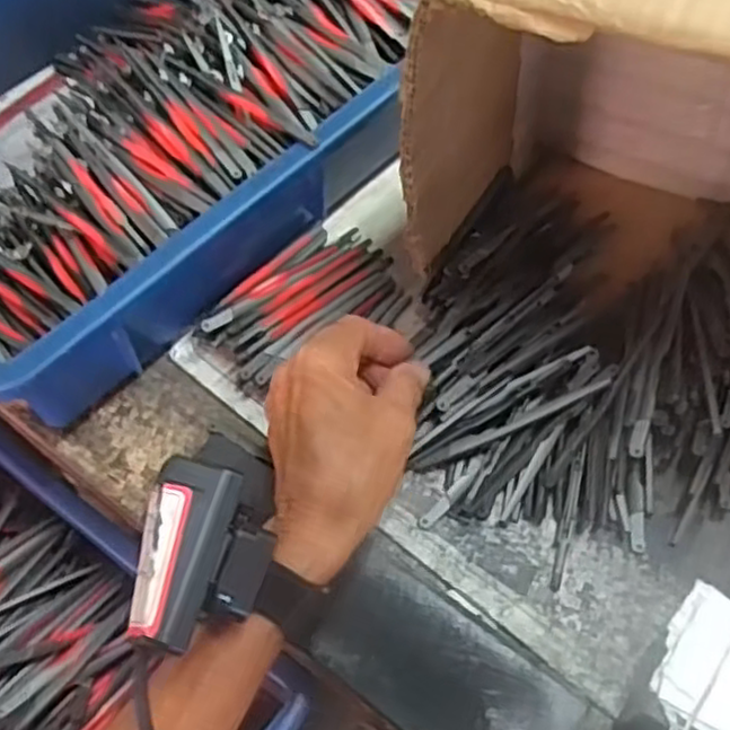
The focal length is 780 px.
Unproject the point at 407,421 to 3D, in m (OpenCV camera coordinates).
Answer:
(0.018, 0.025, 0.337)

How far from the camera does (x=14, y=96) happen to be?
0.545 m

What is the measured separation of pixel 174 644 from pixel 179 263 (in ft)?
0.641

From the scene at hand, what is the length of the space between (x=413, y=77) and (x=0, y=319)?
0.247 metres

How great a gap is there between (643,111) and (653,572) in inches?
9.76

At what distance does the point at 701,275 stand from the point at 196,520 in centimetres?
29.2

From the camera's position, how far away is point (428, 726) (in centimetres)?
32.4

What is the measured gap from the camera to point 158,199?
41.3cm

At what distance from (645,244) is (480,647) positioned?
0.250 metres

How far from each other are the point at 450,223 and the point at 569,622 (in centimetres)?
22.2

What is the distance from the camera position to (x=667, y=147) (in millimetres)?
457

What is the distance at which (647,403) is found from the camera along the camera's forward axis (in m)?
0.387

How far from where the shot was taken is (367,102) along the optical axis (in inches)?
17.43

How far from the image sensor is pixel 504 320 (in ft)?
1.344

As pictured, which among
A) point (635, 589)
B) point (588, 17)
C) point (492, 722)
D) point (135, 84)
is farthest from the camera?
point (135, 84)

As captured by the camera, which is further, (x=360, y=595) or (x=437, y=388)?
(x=437, y=388)

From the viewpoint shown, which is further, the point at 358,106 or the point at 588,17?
the point at 358,106

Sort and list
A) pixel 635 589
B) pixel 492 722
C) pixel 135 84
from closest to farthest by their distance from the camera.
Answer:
pixel 492 722 → pixel 635 589 → pixel 135 84

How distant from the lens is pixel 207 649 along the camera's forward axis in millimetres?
284

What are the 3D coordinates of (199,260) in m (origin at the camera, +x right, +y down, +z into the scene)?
(-0.087, -0.055, 0.408)

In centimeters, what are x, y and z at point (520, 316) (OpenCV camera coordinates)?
(8.0, -2.5, 41.1)

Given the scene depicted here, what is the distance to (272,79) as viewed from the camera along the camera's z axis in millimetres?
444

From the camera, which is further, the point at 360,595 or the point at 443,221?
the point at 443,221
